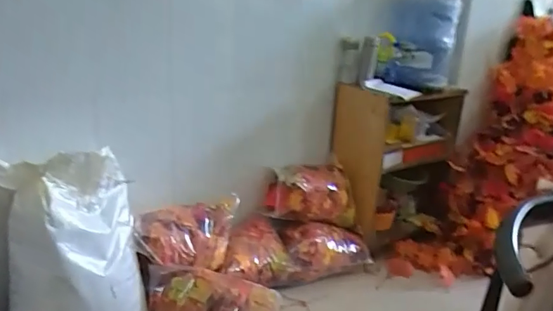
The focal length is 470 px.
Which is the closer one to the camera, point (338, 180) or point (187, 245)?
point (187, 245)

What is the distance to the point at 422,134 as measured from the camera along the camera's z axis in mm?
2078

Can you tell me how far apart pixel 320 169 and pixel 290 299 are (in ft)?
1.800

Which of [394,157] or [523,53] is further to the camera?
[523,53]

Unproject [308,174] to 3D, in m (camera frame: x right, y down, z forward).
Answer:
(0.130, 0.078, 1.884)

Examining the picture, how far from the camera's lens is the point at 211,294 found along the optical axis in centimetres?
148.7

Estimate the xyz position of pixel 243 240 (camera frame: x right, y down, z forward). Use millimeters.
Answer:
(-129, 336, 1834)

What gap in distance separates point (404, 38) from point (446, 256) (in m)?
0.976

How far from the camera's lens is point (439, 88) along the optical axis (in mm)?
2011

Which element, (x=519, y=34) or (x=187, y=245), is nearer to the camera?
(x=187, y=245)

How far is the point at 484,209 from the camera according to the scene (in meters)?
2.161

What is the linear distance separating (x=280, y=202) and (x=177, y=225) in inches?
19.00

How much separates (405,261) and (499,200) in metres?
0.515

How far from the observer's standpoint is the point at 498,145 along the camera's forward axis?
2229 mm

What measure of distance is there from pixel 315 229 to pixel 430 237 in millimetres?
672

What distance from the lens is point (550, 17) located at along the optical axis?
7.508 ft

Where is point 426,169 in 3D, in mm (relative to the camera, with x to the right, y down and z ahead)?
(729, 66, 2262)

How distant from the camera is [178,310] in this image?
1.477m

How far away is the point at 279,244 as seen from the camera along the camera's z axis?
1.886 metres

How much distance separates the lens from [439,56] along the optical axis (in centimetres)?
219.0

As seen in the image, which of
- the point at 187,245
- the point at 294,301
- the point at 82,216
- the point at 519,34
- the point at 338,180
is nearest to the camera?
the point at 82,216

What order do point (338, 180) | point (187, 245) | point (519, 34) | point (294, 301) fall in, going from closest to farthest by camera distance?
point (187, 245) < point (294, 301) < point (338, 180) < point (519, 34)

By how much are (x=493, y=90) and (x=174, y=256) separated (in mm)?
1688
